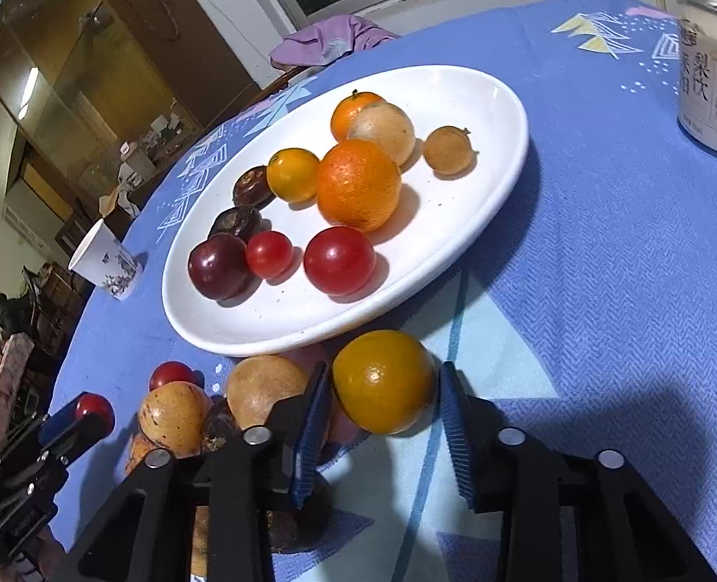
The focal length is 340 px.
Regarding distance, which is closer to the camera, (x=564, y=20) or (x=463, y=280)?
(x=463, y=280)

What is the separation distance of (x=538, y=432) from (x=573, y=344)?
0.035 meters

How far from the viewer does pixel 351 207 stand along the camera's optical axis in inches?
6.00

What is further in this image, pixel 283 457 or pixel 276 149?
pixel 276 149

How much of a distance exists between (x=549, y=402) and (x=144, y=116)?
1.805 m

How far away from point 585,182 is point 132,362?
0.358 meters

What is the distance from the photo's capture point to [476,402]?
3.59 inches

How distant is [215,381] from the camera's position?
187 millimetres

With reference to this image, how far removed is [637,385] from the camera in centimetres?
8.6

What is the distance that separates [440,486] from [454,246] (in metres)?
0.084

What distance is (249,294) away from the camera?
0.198 m

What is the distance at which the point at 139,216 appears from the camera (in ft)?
1.668

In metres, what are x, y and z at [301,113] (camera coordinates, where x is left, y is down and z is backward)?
(0.055, -0.163, -0.284)

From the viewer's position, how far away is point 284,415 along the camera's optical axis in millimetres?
90

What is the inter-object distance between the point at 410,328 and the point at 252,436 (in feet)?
0.283

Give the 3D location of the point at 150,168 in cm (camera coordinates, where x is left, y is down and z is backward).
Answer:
(84.6, -48.1, -113.4)

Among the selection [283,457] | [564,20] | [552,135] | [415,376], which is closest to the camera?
[283,457]

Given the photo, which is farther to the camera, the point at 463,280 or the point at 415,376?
the point at 463,280

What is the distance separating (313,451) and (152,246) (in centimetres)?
41.3

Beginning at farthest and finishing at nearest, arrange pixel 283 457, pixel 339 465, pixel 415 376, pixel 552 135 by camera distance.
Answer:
pixel 552 135
pixel 339 465
pixel 415 376
pixel 283 457

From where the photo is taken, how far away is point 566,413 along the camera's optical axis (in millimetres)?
96

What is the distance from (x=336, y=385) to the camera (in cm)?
11.5

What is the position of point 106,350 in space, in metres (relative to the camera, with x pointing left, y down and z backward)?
(0.280, 0.066, -0.301)
